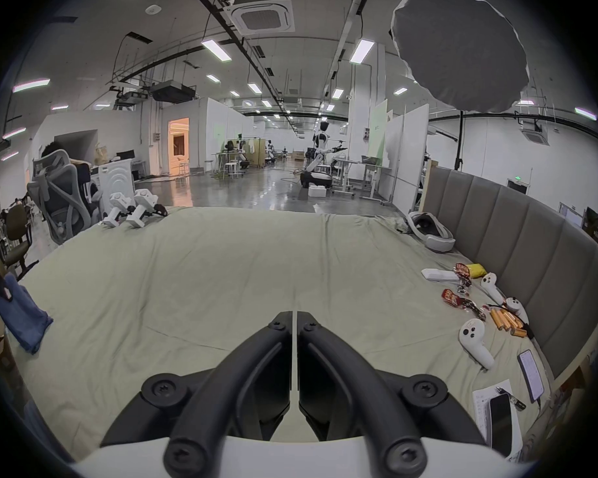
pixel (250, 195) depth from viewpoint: 347.2 cm
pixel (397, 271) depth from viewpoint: 51.4 cm
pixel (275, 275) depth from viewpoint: 47.3 cm
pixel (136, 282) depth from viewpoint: 36.1 cm
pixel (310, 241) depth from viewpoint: 66.4 cm
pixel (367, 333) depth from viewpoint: 32.1 cm
